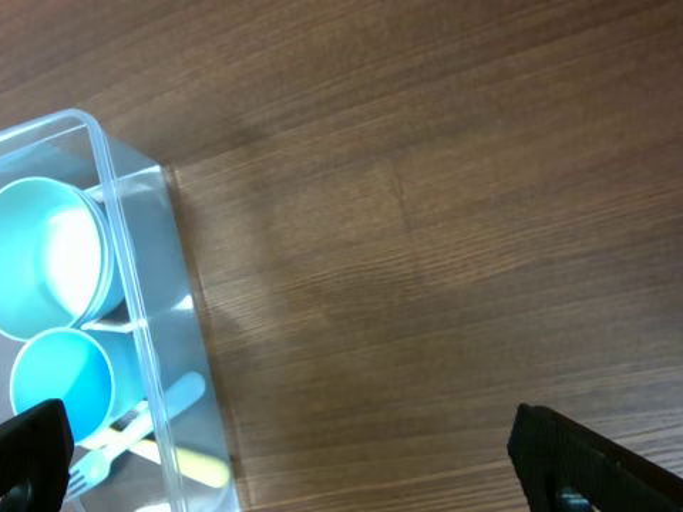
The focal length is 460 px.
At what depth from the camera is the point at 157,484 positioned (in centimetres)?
35.7

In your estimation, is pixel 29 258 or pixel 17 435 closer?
pixel 17 435

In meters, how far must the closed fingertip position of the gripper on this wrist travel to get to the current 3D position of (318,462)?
0.270

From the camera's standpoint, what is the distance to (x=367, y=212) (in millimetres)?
341

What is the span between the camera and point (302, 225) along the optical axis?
34.9cm

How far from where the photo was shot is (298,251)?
0.348 m

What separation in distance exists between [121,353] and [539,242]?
0.286 m

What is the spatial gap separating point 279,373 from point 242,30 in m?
0.273

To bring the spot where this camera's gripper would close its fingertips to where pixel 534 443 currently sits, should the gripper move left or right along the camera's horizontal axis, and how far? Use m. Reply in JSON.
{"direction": "right", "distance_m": 0.045}

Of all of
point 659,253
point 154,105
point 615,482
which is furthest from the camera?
point 154,105

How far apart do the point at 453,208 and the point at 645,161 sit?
0.122 meters

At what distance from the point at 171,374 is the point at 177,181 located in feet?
0.521

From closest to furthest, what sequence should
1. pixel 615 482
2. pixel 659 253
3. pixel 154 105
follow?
pixel 615 482, pixel 659 253, pixel 154 105

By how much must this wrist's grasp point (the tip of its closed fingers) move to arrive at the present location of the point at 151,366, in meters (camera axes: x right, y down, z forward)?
(-0.103, 0.030, 0.166)

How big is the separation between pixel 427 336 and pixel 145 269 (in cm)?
19.7

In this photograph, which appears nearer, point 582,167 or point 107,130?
point 582,167

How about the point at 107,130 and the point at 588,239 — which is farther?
the point at 107,130

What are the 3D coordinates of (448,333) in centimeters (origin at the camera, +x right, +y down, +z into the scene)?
(7.3, 5.4, 32.7)

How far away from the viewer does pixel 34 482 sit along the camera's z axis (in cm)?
7.7

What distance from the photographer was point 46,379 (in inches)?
10.81

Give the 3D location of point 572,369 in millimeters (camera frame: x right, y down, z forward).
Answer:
(150, 74, 313)

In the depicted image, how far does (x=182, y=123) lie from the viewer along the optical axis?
370 millimetres

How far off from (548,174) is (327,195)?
151 millimetres

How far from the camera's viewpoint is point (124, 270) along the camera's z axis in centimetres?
26.6

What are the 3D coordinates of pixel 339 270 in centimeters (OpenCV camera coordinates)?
(-0.2, 1.1, 34.2)

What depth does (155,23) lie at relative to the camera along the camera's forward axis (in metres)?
0.379

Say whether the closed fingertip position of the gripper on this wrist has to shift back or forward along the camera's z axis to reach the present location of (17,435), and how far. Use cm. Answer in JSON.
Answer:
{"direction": "back", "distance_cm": 2.3}
